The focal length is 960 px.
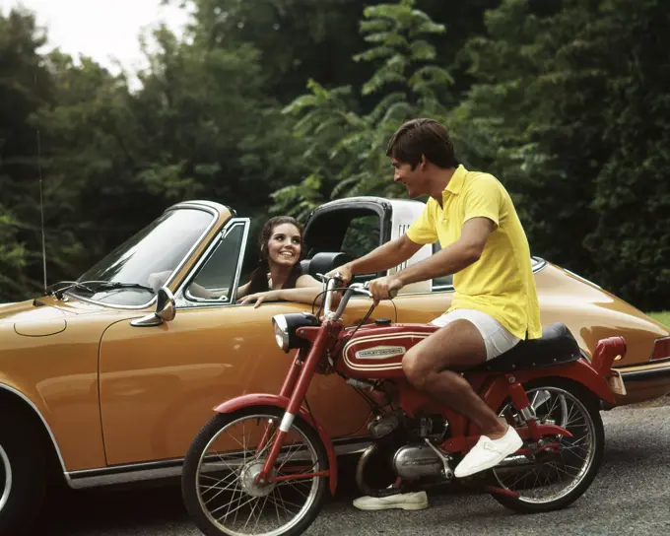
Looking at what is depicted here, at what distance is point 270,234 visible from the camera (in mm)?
5500

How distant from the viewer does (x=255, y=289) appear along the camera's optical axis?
17.8ft

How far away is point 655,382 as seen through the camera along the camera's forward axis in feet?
18.2

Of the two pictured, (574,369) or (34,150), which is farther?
(34,150)

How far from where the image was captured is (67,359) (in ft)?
14.5

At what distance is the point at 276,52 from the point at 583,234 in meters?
12.5

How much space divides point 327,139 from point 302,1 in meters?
7.99

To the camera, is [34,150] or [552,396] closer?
[552,396]

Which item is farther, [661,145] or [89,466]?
[661,145]

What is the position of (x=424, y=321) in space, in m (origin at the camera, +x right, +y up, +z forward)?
(0.48, -0.29, 5.15)

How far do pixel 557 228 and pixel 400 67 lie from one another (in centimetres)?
407

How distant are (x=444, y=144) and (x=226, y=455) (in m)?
1.74

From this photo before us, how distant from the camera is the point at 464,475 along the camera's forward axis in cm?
441

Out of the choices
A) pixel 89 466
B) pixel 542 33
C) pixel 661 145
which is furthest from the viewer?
pixel 542 33

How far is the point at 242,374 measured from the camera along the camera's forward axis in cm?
470

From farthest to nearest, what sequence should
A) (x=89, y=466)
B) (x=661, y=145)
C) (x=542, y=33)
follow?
(x=542, y=33) > (x=661, y=145) > (x=89, y=466)

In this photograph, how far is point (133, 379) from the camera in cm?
450

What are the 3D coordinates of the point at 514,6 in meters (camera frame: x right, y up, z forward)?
(3.99, 5.81, 21.42)

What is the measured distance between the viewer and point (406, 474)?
4.44 m

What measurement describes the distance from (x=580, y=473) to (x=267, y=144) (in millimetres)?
17502

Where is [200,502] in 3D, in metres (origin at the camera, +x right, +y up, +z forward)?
(-0.58, -1.01, 4.18)

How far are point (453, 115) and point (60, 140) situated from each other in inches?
360

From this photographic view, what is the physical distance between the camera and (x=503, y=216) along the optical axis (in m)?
4.44
